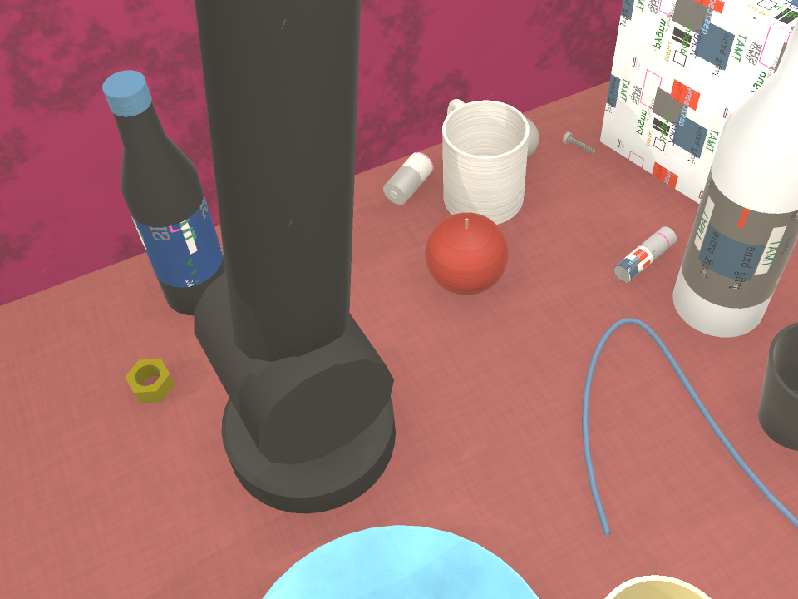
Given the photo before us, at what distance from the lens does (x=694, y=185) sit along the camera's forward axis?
0.836 meters

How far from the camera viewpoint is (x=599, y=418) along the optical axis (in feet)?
2.331

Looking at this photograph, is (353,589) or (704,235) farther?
(704,235)

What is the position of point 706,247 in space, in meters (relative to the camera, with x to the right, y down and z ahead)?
(0.236, -0.040, 0.693)

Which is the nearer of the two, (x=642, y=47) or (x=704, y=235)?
(x=704, y=235)

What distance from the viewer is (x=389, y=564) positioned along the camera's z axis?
0.633 metres

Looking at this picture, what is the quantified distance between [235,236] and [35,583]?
334 millimetres

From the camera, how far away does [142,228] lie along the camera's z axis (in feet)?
2.337

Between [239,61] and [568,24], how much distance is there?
0.783 meters

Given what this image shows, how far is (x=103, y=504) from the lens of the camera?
2.255 feet

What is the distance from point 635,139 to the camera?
86.2 cm

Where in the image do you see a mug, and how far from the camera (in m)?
[485, 175], 0.791 m

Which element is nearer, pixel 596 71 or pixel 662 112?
pixel 662 112

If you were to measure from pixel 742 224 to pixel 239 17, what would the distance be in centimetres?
41.6

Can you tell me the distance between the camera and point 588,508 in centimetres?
66.5

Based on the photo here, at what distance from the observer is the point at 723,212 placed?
65.6 centimetres

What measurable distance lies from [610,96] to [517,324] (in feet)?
0.820

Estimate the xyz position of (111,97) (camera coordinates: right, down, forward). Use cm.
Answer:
(-19.9, -14.0, 62.4)
